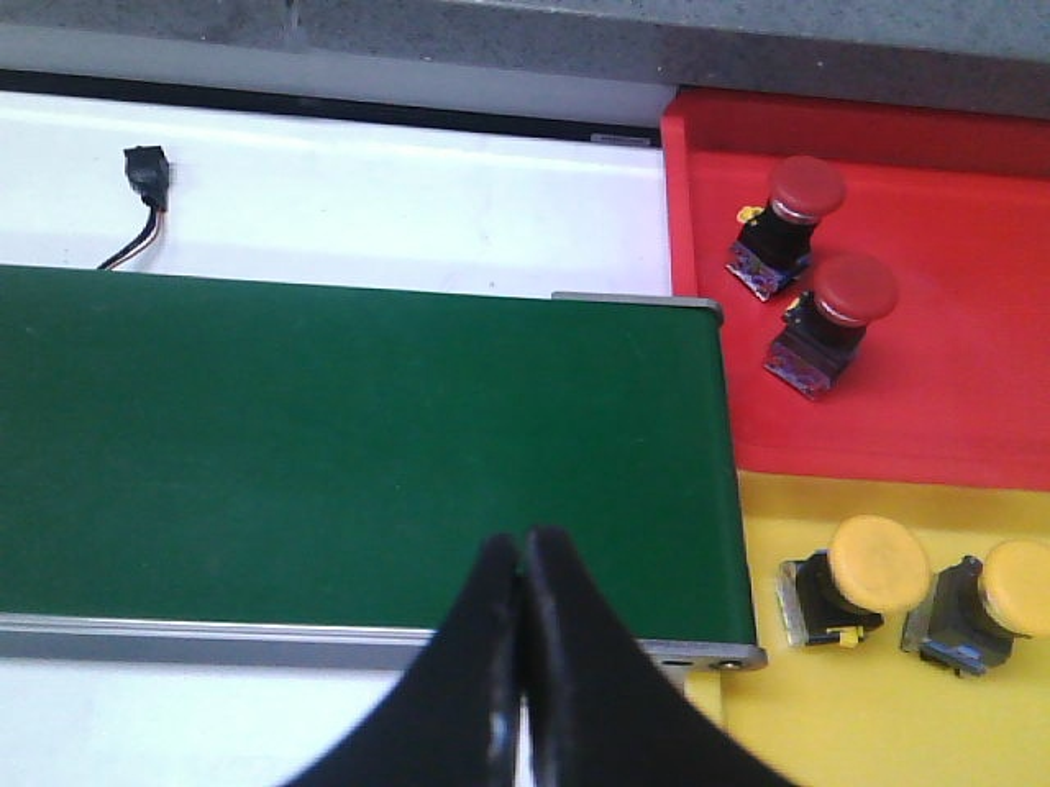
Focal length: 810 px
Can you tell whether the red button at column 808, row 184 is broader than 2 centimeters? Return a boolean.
true

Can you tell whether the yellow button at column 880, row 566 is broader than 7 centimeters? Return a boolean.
false

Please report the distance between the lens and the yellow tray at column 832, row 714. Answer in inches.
about 13.5 inches

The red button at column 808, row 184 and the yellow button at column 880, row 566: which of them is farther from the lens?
the red button

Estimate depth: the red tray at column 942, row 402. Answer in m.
about 0.424 meters

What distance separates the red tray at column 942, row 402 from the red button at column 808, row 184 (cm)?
about 13.7 centimeters

